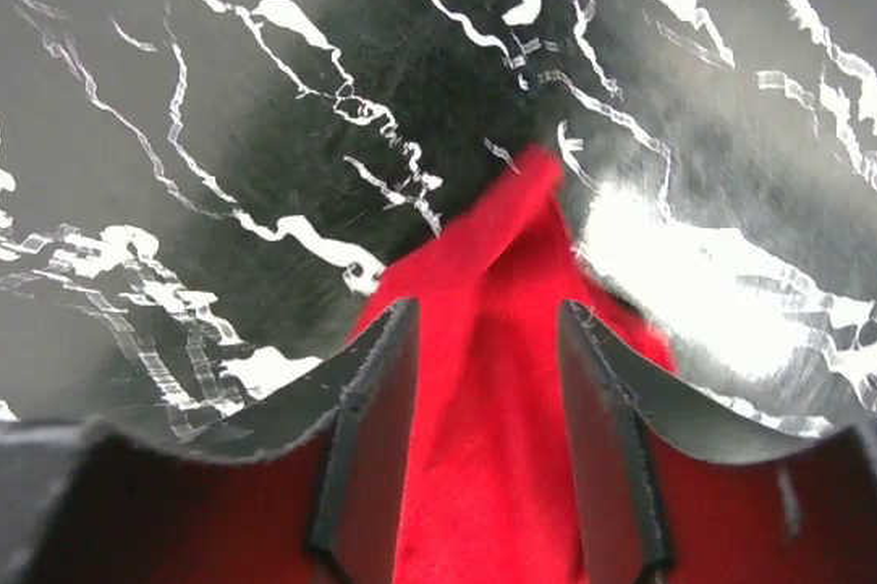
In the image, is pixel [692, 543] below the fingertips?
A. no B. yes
B
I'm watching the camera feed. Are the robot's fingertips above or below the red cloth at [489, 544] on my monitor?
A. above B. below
A
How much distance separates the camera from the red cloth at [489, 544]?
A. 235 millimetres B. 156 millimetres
A
